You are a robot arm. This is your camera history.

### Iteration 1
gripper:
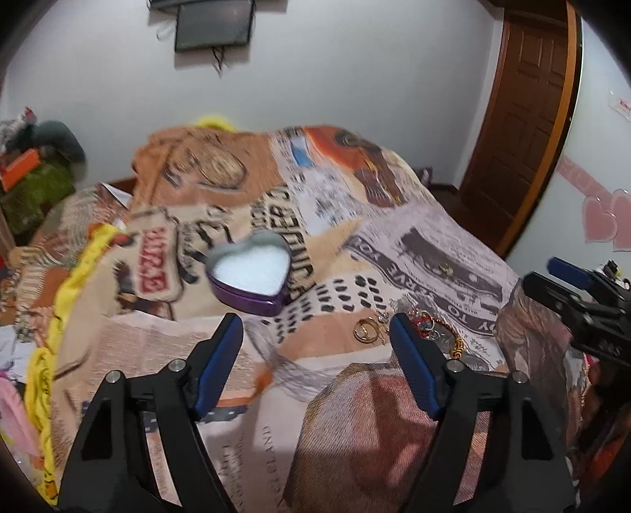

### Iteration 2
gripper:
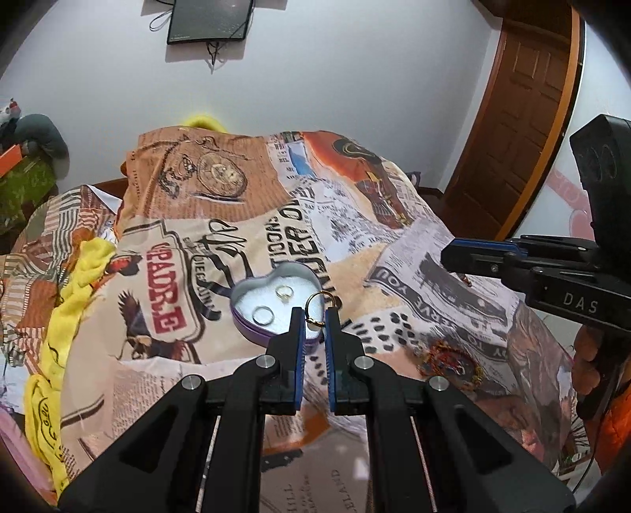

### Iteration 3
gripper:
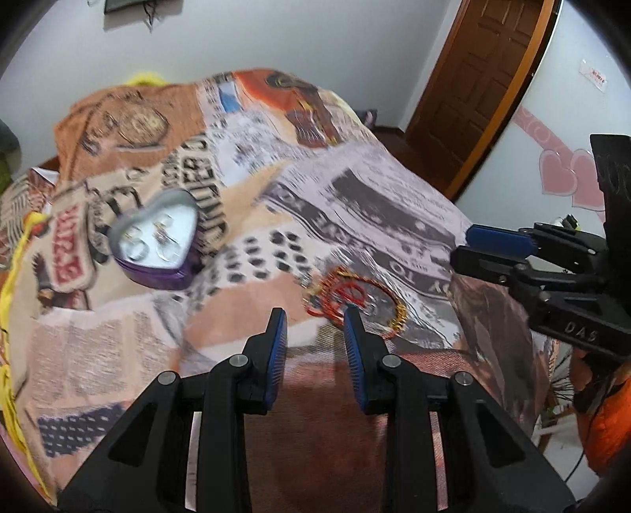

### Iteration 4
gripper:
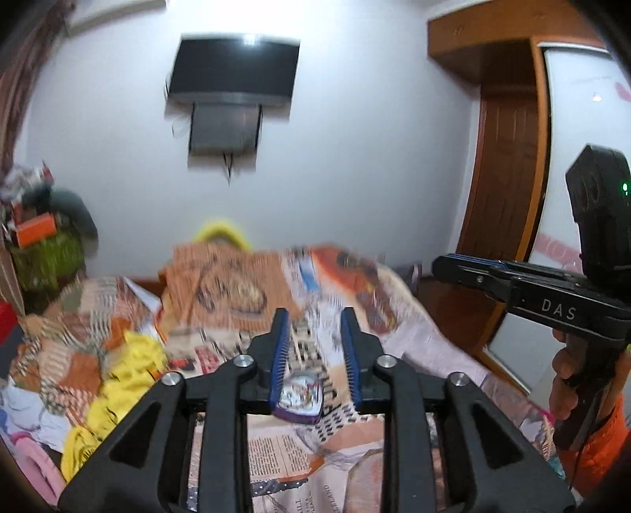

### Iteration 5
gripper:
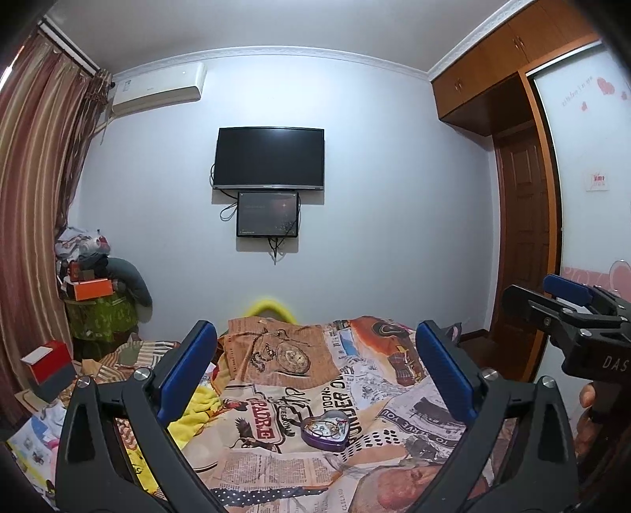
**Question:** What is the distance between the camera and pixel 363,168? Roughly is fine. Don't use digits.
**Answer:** One hundred sixty-six centimetres.

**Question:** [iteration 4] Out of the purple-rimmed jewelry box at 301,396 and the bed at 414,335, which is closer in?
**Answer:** The purple-rimmed jewelry box.

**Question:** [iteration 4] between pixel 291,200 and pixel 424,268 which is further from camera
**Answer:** Pixel 424,268.

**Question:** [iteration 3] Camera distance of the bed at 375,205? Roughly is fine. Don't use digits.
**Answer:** Twenty-eight centimetres.

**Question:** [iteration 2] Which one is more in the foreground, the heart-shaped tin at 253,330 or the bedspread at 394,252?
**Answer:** The heart-shaped tin.

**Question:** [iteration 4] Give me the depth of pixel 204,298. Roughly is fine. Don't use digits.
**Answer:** Fifty-eight centimetres.

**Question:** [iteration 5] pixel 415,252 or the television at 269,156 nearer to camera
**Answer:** The television at 269,156.

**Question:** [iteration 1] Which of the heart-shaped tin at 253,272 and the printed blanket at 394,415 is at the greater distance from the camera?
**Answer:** The heart-shaped tin.

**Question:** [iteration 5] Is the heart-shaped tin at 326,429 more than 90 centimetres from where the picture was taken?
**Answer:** No.

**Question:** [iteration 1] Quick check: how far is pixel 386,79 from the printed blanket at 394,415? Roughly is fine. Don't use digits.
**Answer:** One hundred sixty-nine centimetres.

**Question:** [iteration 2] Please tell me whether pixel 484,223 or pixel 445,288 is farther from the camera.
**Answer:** Pixel 484,223.

